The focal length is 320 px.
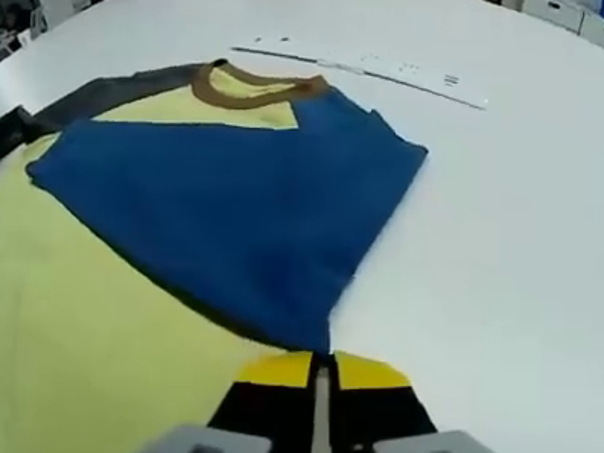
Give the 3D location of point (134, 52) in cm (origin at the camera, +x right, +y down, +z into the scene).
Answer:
(-26.5, -26.5, 39.6)

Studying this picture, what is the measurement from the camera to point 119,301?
0.147m

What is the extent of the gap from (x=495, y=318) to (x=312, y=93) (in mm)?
212

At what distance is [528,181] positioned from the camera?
0.182 m

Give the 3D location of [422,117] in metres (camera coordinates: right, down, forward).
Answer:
(0.095, -0.085, 0.230)

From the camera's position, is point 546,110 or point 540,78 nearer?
point 546,110

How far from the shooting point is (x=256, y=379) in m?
0.087

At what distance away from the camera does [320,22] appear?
39.5 cm

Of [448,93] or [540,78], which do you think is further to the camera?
[540,78]

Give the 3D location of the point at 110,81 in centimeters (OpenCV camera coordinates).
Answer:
(-24.1, -17.4, 31.6)

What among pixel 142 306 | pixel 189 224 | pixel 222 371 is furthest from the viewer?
pixel 189 224

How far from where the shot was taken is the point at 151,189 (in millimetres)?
190

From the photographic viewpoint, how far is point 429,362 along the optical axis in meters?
0.123

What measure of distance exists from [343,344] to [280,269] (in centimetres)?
4.5

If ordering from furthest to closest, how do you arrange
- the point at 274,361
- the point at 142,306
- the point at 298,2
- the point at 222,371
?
the point at 298,2 → the point at 142,306 → the point at 222,371 → the point at 274,361

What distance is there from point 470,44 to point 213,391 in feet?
1.526

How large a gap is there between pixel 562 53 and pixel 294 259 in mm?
584

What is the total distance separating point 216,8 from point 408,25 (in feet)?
1.249

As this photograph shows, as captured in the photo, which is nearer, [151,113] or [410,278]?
[410,278]

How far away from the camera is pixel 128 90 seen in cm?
29.6

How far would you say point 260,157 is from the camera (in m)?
0.203

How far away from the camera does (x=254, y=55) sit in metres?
0.326

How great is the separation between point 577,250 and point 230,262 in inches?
8.09
